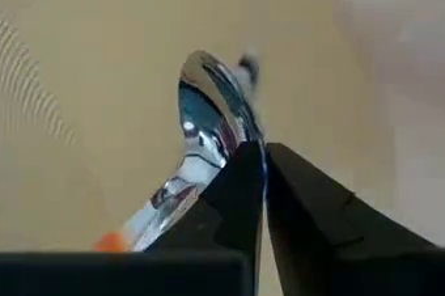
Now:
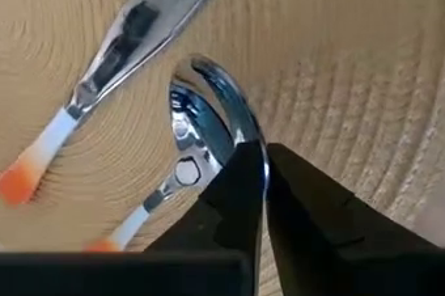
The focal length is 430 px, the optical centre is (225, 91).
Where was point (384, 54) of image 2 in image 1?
[340, 140]
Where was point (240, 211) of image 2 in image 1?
on the gripper
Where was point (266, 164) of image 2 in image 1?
on the gripper
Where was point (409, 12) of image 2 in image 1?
[345, 116]
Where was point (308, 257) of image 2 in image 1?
on the gripper
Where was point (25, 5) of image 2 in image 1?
[121, 152]
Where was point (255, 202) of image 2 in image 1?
on the gripper
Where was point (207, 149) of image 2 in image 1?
hidden
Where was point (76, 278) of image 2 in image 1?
on the gripper
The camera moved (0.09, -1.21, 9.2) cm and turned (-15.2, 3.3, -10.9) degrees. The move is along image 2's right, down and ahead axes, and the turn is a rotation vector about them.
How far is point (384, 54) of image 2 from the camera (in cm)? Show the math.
In image 1: (340, 140)
Lens distortion: small
Without the rotation = (340, 140) rotated by (15.2, -3.3, 10.9) degrees = (313, 44)
Parallax in x = 313 - 384 = -71 px
Pixels from centre = 313 - 225 = 88 px
Depth = (focal length · move right - pixels from centre · move ahead) / parallax = (430 · 0.09 - 88 · 9.2) / (-71) = (38.7 - 809.6) / (-71) = -770.9 / (-71) = 10.9 cm
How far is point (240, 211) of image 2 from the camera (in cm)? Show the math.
In image 1: it moves with the camera, so can't triangulate
Estimated depth ≈ 7.0 cm
